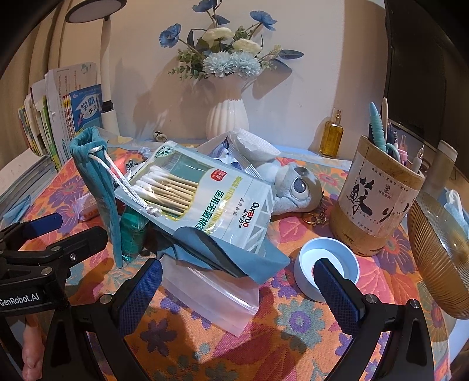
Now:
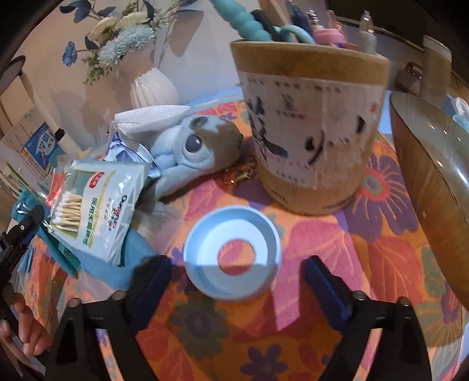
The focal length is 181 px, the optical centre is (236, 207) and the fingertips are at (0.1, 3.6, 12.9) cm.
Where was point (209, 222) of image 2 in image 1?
[311, 245]
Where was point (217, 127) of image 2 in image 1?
[315, 181]
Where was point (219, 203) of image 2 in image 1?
[306, 235]
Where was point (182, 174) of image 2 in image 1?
[287, 205]
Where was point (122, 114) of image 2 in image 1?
[240, 131]
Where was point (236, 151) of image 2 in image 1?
[318, 202]
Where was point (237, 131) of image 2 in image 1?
[321, 188]
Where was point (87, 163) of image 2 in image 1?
[194, 153]
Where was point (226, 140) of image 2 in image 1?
[318, 192]
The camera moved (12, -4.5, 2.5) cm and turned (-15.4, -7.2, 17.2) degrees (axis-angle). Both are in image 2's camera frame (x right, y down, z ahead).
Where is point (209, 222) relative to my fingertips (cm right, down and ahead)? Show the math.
Match in image 1: (311, 245)
Lens distortion: small
Without the rotation = (311, 245) rotated by (15.4, 7.2, -17.2) degrees = (340, 168)
Shift in x = 340 − 209 = 131 px
Pixels from centre = 340 − 236 = 104 px
Depth = (focal length × move right − pixels from centre × move ahead) / shift = (181 × 12 − 104 × 2.5) / 131 = (2172 − 260) / 131 = 1912 / 131 = 14.6 cm
Right of the camera = (x − centre x) × depth / focal length = (209 − 236) × 14.6 / 181 = -2.2 cm
Down from the camera = (y − centre y) × depth / focal length = (222 − 207) × 14.6 / 181 = 1.2 cm
From the fingertips = (right, down, depth) − fingertips = (-2.2, 1.2, 14.6) − (0.1, 3.6, 12.9) = (-2.3, -2.4, 1.7) cm
Between the fingers? no
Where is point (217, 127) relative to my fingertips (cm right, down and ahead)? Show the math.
Match in image 1: (315, 181)
Lens distortion: too large to triangulate
Estimated depth ≈ 15.5 cm
Right of the camera ≈ -1.8 cm
Down from the camera ≈ -7.4 cm
From the fingertips = (right, down, depth) − fingertips = (-1.8, -7.4, 15.5) − (0.1, 3.6, 12.9) = (-1.9, -11.0, 2.6) cm
Between the fingers? no
